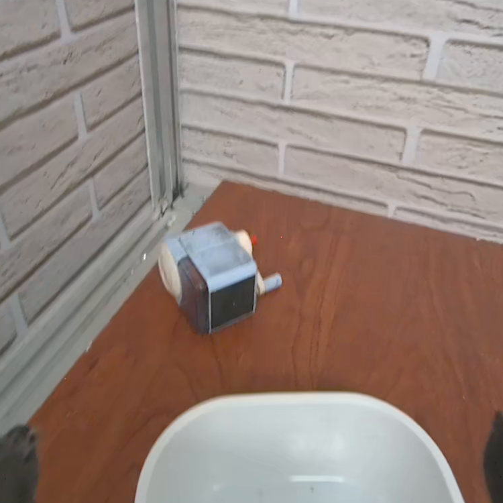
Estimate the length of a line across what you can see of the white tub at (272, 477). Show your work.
Real size ≈ 16.1 cm
Edge pixels: (138, 481), (455, 481)
Size in the image = 455 - 138 = 317 px
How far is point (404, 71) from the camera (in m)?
0.481
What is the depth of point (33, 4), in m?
0.358
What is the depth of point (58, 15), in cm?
38.6
